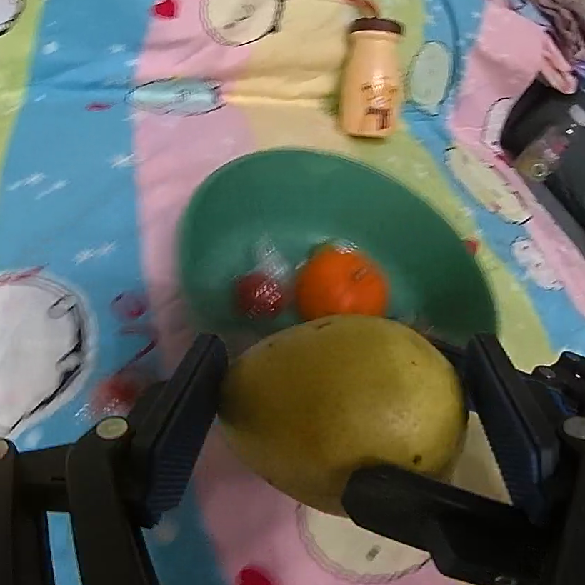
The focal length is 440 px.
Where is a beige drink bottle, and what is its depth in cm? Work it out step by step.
Pixel: (371, 81)
Edge pixels: (342, 60), (400, 63)
Apparent span = √((400 − 342)² + (63 − 60)²) = 58 px
Physical span ≈ 6.8 cm
Depth = focal length × physical span ÷ apparent span = 440 × 6.8 ÷ 58 = 51.6 cm
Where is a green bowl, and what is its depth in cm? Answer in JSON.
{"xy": [281, 197], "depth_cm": 30.9}
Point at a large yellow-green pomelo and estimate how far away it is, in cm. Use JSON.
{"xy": [344, 406], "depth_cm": 9.0}
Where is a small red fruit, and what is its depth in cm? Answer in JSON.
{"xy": [258, 293], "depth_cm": 27.6}
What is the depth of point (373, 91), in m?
0.476
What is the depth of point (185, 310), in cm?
26.9
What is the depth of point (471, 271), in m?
0.307
